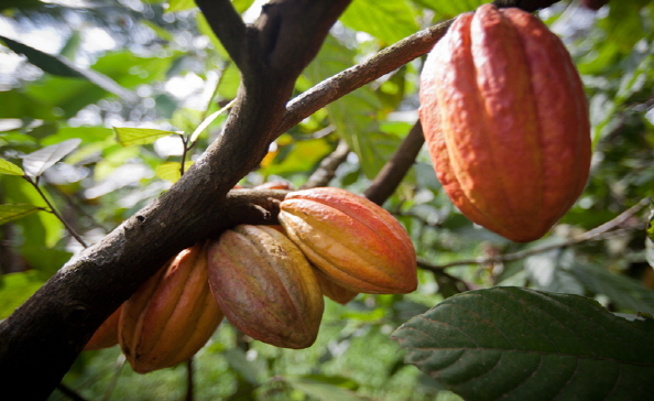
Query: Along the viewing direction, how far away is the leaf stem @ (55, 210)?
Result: It's about 42.4 cm away.
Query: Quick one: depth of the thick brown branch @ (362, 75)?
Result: The camera is 34.4 cm from the thick brown branch @ (362, 75).
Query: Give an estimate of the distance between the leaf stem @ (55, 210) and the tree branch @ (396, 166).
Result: That's roughly 36.7 cm.
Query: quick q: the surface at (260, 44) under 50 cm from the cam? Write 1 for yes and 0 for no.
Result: 1
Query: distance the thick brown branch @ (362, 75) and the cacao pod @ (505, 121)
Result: Estimated: 12.2 cm.
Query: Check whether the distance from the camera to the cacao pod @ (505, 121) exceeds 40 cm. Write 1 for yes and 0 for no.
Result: 0
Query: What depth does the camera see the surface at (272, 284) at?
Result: Its depth is about 35.7 cm.
